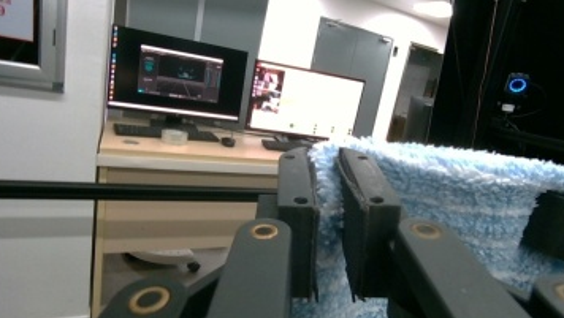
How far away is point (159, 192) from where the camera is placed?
974 millimetres

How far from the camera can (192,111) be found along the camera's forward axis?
1.657 metres

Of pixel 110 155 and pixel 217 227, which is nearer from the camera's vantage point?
pixel 110 155

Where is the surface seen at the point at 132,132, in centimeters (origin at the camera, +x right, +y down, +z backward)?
(-59.9, -10.8, -138.5)

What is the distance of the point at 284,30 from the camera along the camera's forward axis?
4308 mm

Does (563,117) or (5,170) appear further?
(563,117)

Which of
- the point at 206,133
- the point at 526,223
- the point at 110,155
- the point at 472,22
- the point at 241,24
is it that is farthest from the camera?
the point at 241,24

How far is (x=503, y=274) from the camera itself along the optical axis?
0.123 m

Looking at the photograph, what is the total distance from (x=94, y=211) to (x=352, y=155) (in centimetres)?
130.7

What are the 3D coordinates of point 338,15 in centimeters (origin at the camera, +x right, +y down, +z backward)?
(75.0, -191.6, -454.4)

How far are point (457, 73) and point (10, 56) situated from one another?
4.893 ft

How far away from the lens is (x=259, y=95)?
1726 mm

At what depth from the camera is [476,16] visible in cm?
128.8

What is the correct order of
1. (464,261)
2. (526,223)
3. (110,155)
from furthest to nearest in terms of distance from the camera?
(110,155) → (526,223) → (464,261)

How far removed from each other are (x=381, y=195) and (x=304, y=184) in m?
0.020

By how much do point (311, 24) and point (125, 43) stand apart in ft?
11.088

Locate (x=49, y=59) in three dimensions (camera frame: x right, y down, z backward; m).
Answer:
(-0.683, -0.294, -1.015)

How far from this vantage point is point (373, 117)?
208.91 inches

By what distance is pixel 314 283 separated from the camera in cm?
8.6

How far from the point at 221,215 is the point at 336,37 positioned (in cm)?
386.2

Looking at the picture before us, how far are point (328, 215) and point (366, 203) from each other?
2.1cm

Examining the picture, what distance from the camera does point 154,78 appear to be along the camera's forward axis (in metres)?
1.545
